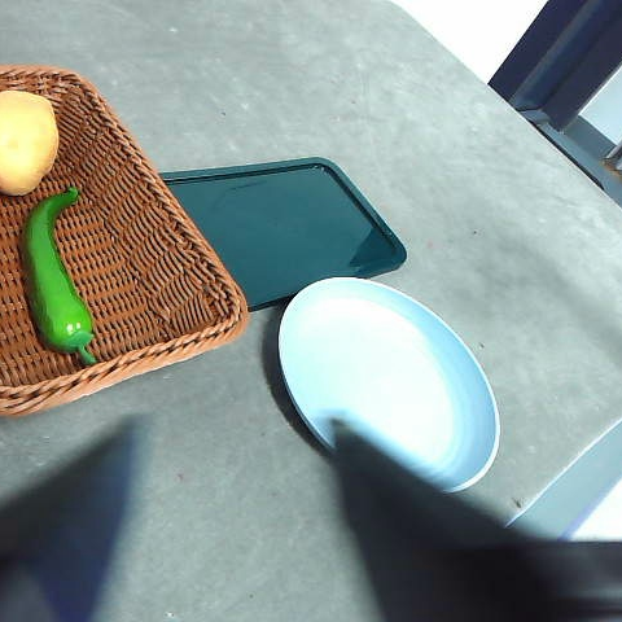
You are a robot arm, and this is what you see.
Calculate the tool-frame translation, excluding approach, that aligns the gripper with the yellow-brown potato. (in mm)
The offset is 160mm left and 38mm up.

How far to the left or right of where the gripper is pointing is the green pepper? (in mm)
Probably 121mm left.

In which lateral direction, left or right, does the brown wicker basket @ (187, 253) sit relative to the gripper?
That's left.

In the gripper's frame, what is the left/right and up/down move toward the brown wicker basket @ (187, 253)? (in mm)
Move the gripper 35mm left and 39mm down.

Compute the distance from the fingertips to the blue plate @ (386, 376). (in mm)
Close to 393mm.

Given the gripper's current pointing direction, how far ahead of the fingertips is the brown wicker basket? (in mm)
Roughly 303mm.

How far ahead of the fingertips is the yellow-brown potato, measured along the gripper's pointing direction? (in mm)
326mm in the pointing direction.

